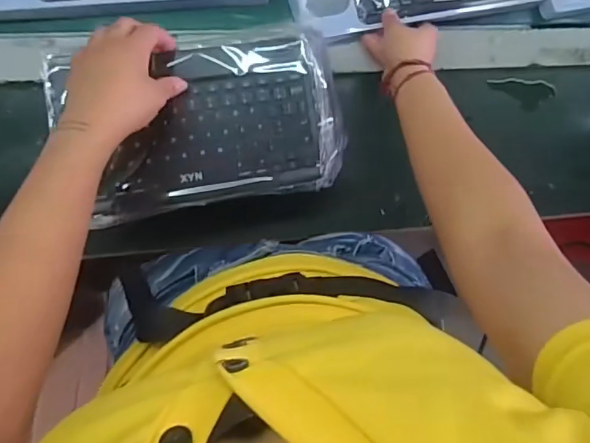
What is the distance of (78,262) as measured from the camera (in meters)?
0.405

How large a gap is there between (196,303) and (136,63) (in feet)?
0.684

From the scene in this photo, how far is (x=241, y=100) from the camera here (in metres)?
0.516

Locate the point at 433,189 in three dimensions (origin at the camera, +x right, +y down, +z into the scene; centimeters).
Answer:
(11.7, -2.7, 42.1)

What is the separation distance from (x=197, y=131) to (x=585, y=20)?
545mm

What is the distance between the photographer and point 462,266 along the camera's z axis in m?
0.369

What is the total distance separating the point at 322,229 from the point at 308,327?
0.572 m

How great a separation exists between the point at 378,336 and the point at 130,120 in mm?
283

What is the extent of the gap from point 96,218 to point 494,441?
0.429 meters

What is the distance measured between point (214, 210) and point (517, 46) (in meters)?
0.507

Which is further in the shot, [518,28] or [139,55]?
[518,28]

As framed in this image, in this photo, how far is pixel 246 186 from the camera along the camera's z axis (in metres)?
0.533

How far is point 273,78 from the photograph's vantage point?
0.514 m

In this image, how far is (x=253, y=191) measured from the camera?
540 mm

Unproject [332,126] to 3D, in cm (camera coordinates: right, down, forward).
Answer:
(4.0, -10.0, 52.9)

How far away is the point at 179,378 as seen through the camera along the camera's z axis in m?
0.236

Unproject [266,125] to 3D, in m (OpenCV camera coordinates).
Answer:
(-0.028, -0.099, 0.520)

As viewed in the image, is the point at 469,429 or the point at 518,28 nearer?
the point at 469,429

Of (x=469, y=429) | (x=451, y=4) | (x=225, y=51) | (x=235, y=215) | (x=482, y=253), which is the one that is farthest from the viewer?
(x=235, y=215)

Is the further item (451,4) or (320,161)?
(451,4)

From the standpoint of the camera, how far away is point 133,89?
1.418 feet

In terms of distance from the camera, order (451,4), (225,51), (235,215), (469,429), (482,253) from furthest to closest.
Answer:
(235,215)
(451,4)
(225,51)
(482,253)
(469,429)

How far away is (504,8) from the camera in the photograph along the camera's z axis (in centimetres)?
61.6
